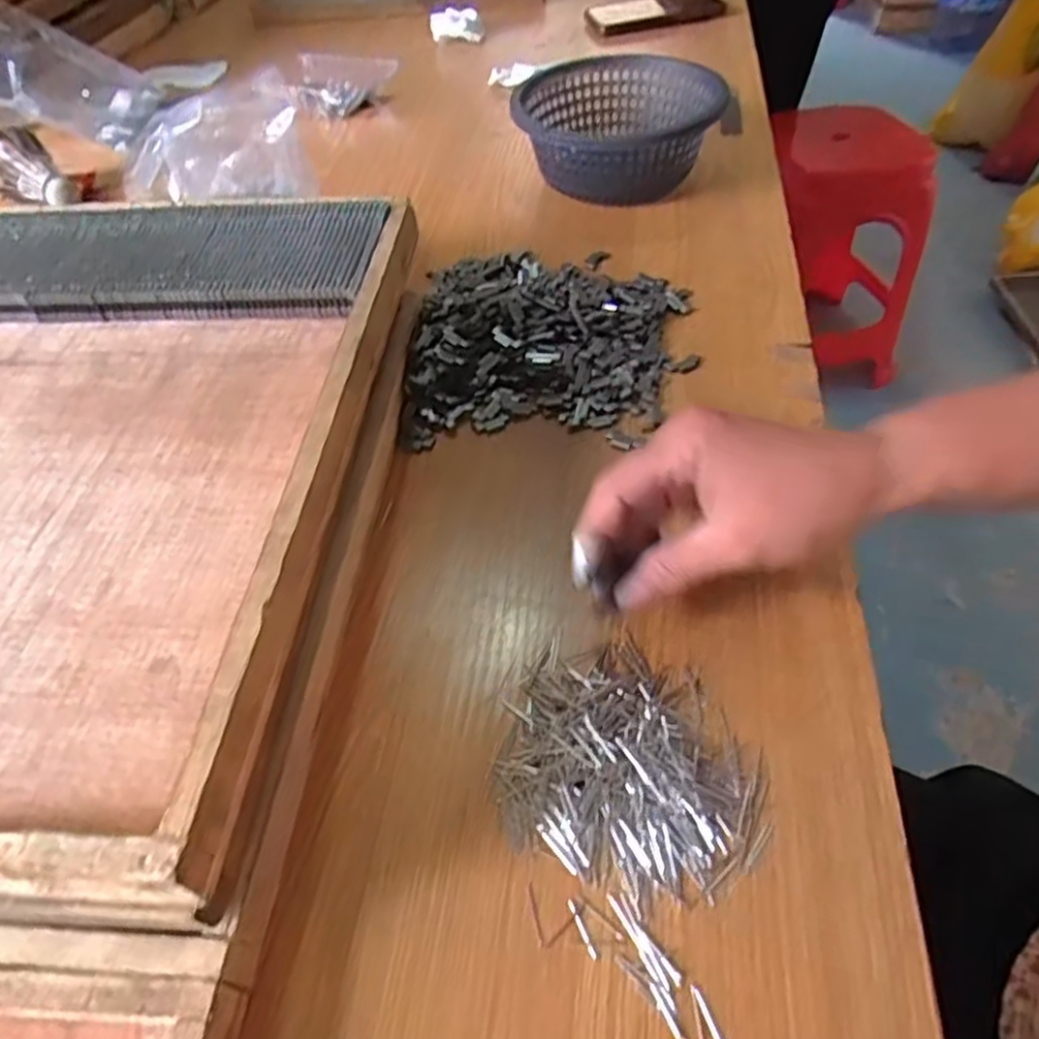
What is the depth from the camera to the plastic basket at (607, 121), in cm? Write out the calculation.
Edges: (510, 101), (730, 101)
Real span across the view ≈ 18.9 cm
Span in the image = 730 - 510 = 220 px
Focal length ≈ 730 px
Depth = focal length * real span / span in the image = 730 * 18.9 / 220 = 62.7 cm
